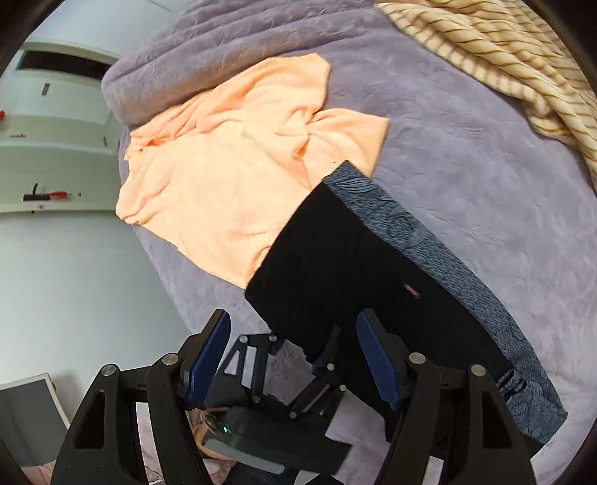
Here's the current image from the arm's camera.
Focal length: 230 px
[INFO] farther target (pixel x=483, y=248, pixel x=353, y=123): Pixel x=353, y=123.
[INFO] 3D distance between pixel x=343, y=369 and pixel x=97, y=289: 1.233 metres.
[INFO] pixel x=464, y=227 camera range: 0.196 metres.
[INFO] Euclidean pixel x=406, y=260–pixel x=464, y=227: 0.081 metres.
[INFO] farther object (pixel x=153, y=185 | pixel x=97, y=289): Pixel x=97, y=289.
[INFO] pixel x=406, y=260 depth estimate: 0.208 metres.
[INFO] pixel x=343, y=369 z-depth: 0.213 metres.
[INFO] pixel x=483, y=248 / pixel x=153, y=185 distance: 0.517 metres.
